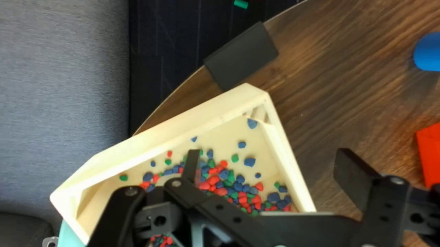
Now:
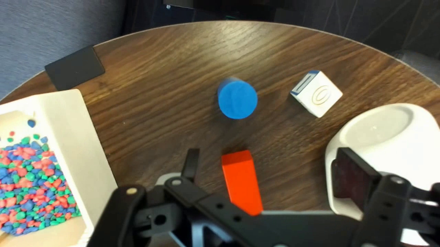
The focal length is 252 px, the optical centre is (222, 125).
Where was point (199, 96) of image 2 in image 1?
[392, 63]
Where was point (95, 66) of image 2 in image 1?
[266, 49]
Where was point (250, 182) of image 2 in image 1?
out of view
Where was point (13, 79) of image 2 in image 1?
[36, 102]
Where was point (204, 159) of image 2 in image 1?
[395, 140]
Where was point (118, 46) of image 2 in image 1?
[294, 17]
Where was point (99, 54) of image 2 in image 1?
[271, 33]
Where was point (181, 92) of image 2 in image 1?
[370, 63]
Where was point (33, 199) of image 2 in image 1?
hidden
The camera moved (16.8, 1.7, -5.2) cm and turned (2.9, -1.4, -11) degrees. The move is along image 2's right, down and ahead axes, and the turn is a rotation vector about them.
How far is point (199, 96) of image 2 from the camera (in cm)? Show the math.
Same point in image 1: (392, 63)
Lens distortion: small
Without the rotation = (392, 63) rotated by (-2.9, 1.4, 11) degrees = (407, 110)
Disparity in x = 407 - 199 = 208 px
Pixels from centre = 407 - 222 = 185 px
Depth = (focal length * move right - pixels from centre * move ahead) / disparity = (252 * 16.8 - 185 * (-5.2)) / 208 = (4233.6 - (-962)) / 208 = 5195.6 / 208 = 25.0 cm
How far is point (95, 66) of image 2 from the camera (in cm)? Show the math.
Same point in image 1: (266, 49)
Lens distortion: small
Without the rotation = (266, 49) rotated by (-2.9, 1.4, 11) degrees = (284, 73)
Disparity in x = 284 - 95 = 189 px
Pixels from centre = 284 - 222 = 62 px
Depth = (focal length * move right - pixels from centre * move ahead) / disparity = (252 * 16.8 - 62 * (-5.2)) / 189 = (4233.6 - (-322.4)) / 189 = 4556 / 189 = 24.1 cm
